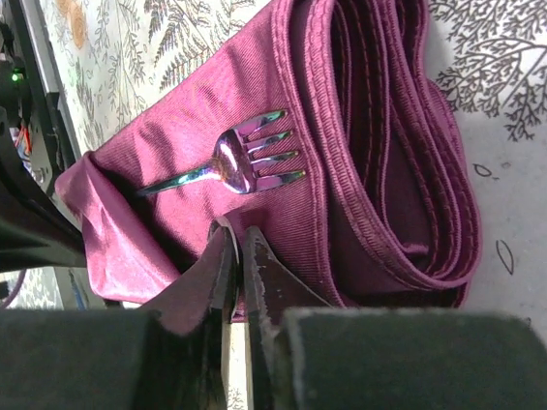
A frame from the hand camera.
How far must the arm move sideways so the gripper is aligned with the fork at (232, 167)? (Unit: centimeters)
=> Left 0.2 cm
